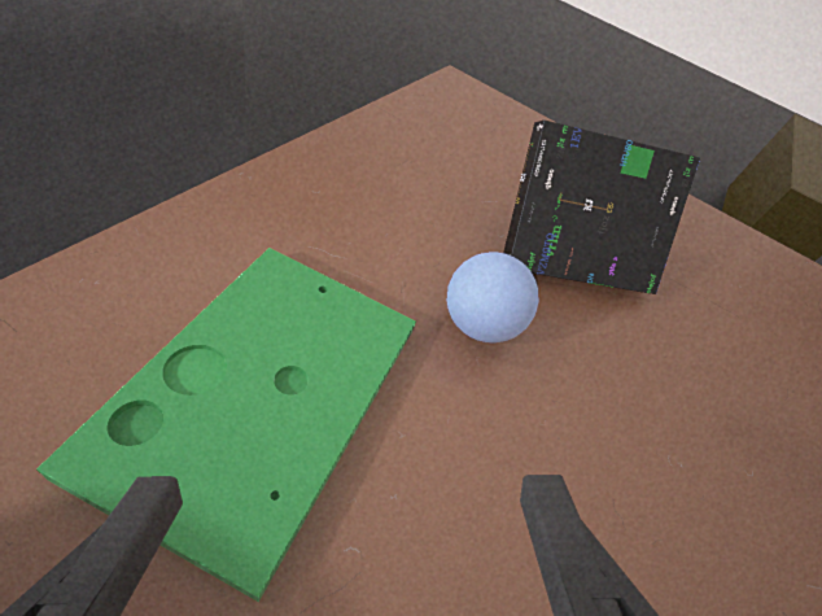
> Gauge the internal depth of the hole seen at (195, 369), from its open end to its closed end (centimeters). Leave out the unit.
0.4
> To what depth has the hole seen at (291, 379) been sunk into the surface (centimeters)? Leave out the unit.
0.4
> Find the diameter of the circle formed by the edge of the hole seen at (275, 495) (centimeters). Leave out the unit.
0.4
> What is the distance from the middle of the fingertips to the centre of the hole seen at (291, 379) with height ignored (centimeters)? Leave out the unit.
9.7
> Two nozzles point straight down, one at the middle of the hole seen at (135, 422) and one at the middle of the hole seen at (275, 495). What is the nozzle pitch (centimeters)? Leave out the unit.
7.2
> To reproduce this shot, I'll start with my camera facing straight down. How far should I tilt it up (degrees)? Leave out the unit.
41
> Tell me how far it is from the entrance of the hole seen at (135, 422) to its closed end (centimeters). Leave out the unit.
0.5
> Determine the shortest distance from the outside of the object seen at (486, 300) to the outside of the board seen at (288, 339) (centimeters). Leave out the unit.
2.2
